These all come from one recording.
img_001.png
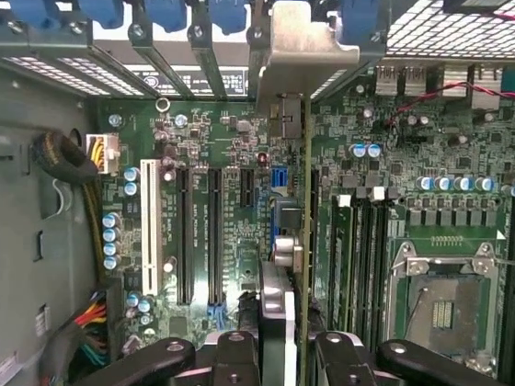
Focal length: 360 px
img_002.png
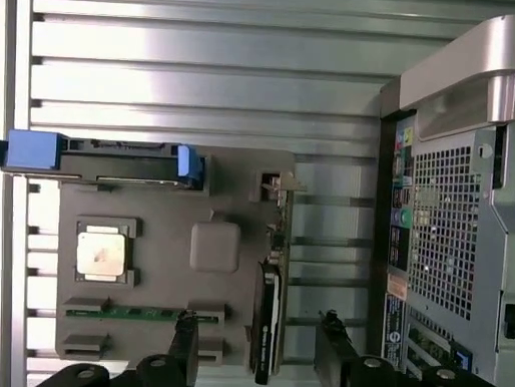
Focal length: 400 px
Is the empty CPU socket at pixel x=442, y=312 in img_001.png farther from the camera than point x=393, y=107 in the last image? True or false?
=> False
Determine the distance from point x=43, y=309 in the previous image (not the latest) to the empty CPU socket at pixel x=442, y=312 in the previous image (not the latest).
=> ~248 millimeters
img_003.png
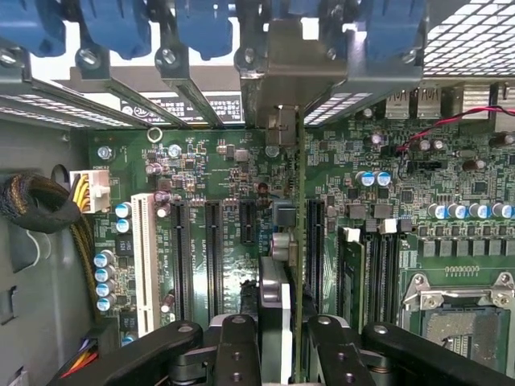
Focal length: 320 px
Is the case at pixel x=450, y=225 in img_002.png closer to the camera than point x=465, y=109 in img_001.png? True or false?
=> False
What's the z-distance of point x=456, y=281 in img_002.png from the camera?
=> ~265 millimeters
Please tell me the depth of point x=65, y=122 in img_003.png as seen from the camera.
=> ~151 millimeters
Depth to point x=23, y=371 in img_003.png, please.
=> ~145 millimeters
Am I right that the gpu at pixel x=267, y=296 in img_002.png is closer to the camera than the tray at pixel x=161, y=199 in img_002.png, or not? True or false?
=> True
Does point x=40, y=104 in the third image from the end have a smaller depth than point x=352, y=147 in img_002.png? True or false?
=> True
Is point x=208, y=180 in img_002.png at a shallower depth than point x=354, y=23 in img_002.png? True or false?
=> True
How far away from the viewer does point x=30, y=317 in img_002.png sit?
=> ~365 millimeters
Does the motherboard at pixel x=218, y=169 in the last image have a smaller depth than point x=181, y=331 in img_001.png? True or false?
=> True
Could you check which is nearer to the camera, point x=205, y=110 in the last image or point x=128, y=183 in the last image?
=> Point x=205, y=110 in the last image
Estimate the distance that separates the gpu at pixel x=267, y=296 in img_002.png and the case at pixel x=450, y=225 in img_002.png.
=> ~140 millimeters
